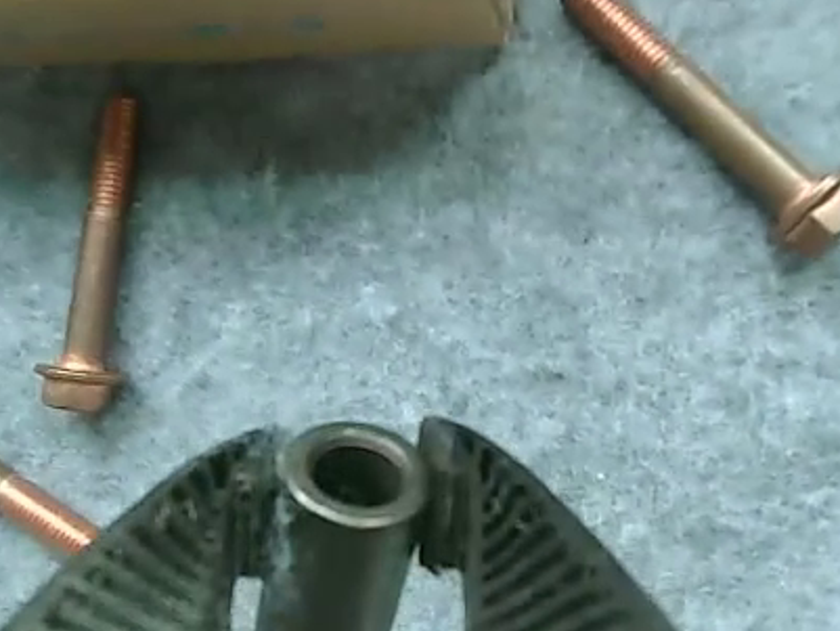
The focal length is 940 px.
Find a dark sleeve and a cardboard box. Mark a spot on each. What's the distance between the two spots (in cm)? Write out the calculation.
Dark sleeve: at (334, 592), depth ~ 11.3 cm
Cardboard box: at (133, 1), depth ~ 17.9 cm
Gap across the image ~ 9.9 cm
Depth gap = 17.9 - 11.3 = 6.6 cm
Straight-line distance = sqrt(gap across the image**2 + depth gap**2) = sqrt(9.9**2 + 6.6**2) = 11.9 cm
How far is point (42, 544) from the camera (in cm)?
22.7
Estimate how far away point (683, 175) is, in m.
0.195
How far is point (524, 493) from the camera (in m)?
0.110
